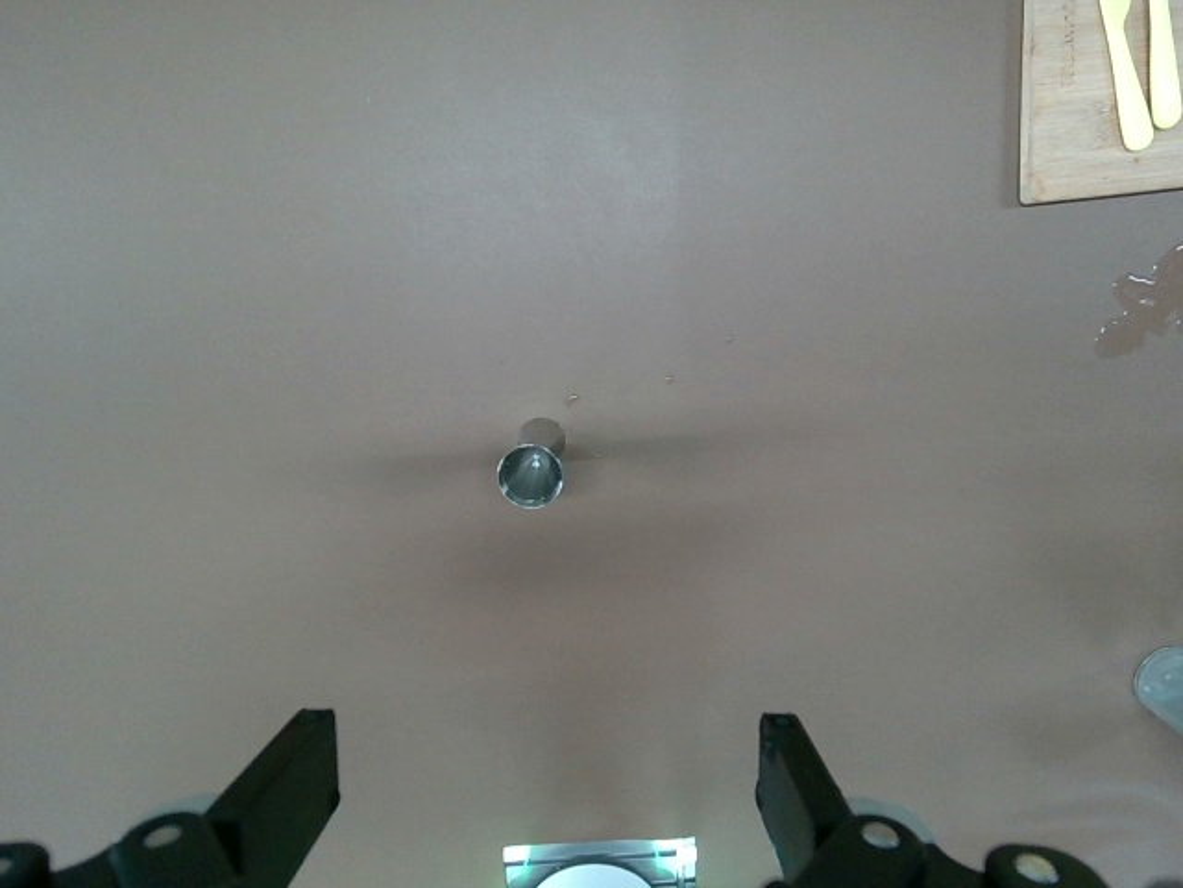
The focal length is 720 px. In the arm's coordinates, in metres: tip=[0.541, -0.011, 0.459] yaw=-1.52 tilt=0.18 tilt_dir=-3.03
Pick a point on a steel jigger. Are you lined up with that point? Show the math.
Steel jigger: at (533, 474)
Where the gripper would land: (579, 381)
Error right in the picture ~ -0.037 m
Error up in the picture ~ -0.063 m
Picture right, in the arm's axes = (cos(yaw), sin(yaw)) = (cos(-1.52), sin(-1.52)) = (0.051, -0.999)
Picture up, in the arm's axes = (-sin(yaw), cos(yaw)) = (0.999, 0.051)
Move = error right * picture right + error up * picture up = -0.037 * (0.051, -0.999) + (-0.063) * (0.999, 0.051) = (-0.065, 0.034) m
Target = tip + move = (0.541, -0.011) + (-0.065, 0.034) = (0.476, 0.023) m
Distance to move = sqrt((-0.065)**2 + 0.034**2) = 0.073 m
Lined up (within 0.02 m)? 0.073 >= 0.02, so no
